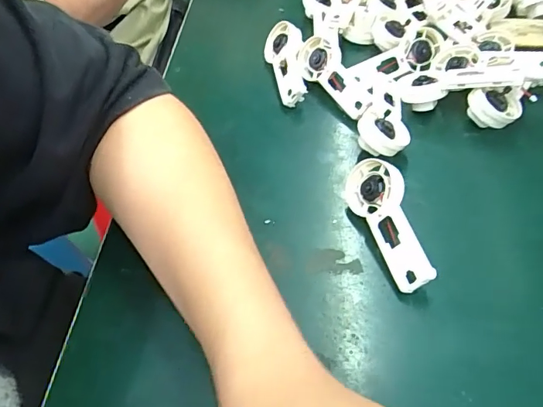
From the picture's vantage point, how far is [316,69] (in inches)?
16.37

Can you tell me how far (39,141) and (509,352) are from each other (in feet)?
0.92

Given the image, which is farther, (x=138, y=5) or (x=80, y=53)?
(x=138, y=5)

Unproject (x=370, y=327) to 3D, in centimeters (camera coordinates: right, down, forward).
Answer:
(5.8, 7.3, 27.3)

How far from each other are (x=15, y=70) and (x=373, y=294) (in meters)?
0.23

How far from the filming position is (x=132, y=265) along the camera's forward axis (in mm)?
301

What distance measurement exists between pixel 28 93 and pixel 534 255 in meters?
0.31

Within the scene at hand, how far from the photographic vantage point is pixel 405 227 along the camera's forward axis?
0.936 feet

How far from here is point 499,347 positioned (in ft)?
0.85

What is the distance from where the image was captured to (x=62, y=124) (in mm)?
254

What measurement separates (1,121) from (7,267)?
167mm

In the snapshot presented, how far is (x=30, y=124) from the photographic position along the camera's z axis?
0.796 ft

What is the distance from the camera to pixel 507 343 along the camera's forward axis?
259 millimetres

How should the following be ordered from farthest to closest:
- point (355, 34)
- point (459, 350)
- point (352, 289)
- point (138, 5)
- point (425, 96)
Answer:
1. point (138, 5)
2. point (355, 34)
3. point (425, 96)
4. point (352, 289)
5. point (459, 350)

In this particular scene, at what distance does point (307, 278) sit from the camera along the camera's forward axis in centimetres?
29.6

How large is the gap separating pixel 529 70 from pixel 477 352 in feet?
0.69

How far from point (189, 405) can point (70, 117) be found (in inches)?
6.75

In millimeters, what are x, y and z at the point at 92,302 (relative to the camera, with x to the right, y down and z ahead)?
(-113, 62, 292)

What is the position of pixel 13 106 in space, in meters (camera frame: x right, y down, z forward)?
(-0.131, -0.049, 0.234)

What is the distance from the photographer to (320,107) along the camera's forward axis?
15.81 inches

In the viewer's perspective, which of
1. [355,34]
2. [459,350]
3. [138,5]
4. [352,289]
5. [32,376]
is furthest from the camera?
[138,5]

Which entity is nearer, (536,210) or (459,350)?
(459,350)
